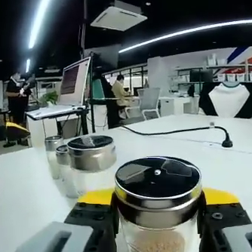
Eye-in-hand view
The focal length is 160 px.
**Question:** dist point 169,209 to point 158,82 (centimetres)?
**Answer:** About 589.2 cm.

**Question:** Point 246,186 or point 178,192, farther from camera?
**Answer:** Point 246,186.

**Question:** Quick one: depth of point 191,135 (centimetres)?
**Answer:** About 58.5 cm.

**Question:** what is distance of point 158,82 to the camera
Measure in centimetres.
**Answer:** About 561.5 cm.

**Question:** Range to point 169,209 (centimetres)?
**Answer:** About 7.1 cm.

